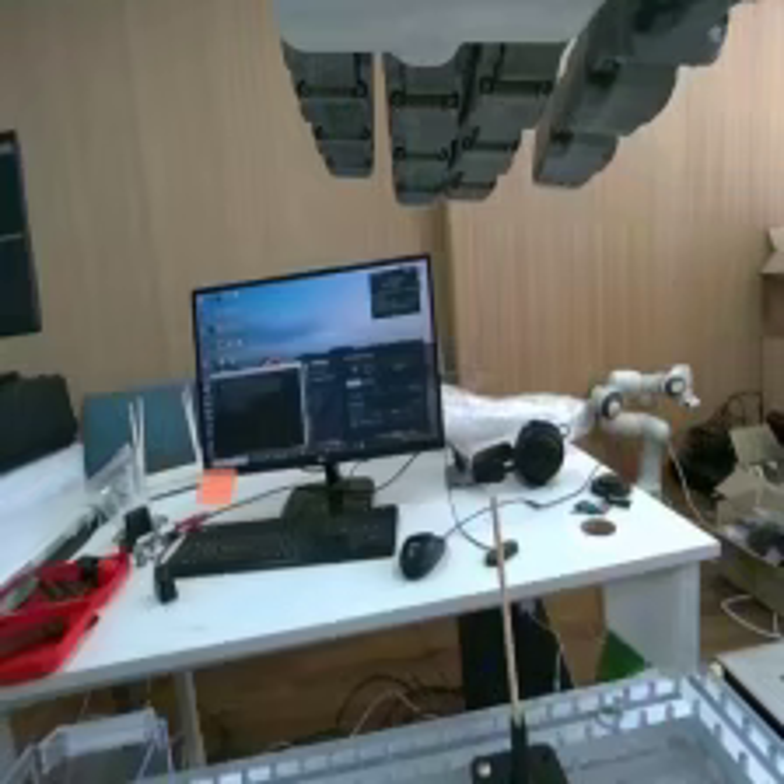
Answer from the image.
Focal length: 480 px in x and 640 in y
From the monitor located at [320, 376] to the mouse located at [421, 554] it is 40.0 centimetres.
The estimated depth of the white desk located at [264, 617] from the camera is 71.7 centimetres.
Depth-wise, of the keyboard located at [281, 540] and the mouse located at [421, 554], the nearer is the mouse.
